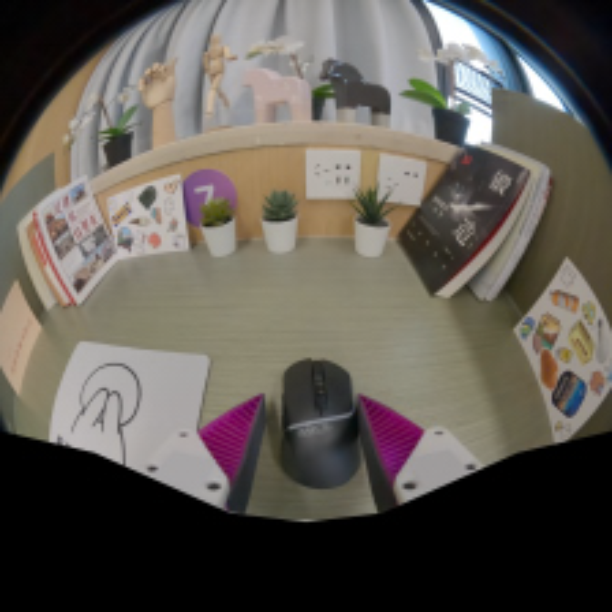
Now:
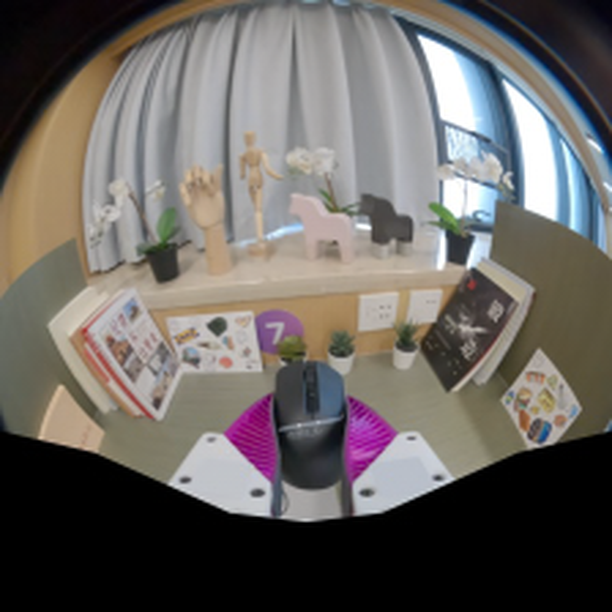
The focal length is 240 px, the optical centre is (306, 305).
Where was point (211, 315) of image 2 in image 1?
[143, 186]
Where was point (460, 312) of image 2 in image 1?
[452, 191]
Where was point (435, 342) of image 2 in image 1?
[419, 230]
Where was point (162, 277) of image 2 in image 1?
[113, 162]
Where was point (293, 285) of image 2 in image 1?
[223, 138]
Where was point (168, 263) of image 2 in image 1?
[120, 150]
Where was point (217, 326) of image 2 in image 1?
[147, 197]
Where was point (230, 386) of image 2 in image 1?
[151, 265]
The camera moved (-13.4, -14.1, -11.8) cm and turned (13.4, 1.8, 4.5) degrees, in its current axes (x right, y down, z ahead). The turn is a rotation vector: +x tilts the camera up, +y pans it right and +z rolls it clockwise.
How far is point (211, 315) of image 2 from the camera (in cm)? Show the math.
Match in image 1: (143, 186)
Lens distortion: too large to triangulate
Estimated depth: about 47.4 cm
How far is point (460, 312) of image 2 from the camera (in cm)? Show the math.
Match in image 1: (452, 191)
Lens distortion: too large to triangulate
Estimated depth: about 45.3 cm
